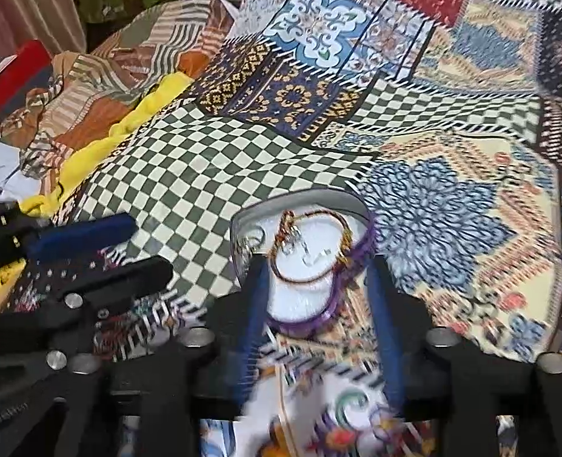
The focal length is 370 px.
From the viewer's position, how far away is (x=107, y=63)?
32.61 inches

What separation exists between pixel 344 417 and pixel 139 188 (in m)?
0.27

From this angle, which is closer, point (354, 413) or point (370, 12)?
point (354, 413)

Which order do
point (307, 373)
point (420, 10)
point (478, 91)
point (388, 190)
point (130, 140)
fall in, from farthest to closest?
point (420, 10), point (130, 140), point (478, 91), point (388, 190), point (307, 373)

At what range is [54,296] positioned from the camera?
0.12m

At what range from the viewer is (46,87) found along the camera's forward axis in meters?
0.81

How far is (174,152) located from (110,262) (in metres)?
0.12

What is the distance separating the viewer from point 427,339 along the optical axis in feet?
0.26

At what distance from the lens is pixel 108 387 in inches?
2.86

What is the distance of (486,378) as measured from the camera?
6.5 cm

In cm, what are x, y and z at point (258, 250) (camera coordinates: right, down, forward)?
(-1.6, 1.5, 26.1)

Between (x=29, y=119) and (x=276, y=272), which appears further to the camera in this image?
(x=29, y=119)

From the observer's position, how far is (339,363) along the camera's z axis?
205mm

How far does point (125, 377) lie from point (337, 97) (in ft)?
1.33

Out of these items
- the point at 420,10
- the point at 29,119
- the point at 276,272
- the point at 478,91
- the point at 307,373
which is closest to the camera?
the point at 307,373

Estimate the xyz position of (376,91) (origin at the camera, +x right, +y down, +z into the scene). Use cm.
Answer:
(11.6, -16.5, 42.2)

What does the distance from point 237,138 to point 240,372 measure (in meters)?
0.31

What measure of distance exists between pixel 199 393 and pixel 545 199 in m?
0.28

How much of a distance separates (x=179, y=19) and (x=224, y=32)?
161 mm

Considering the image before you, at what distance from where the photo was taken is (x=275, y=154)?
0.36 m

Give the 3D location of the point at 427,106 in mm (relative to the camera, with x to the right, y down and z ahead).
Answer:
(168, -137, 389)

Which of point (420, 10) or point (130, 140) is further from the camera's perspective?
point (420, 10)

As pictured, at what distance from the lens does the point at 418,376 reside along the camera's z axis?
0.07m
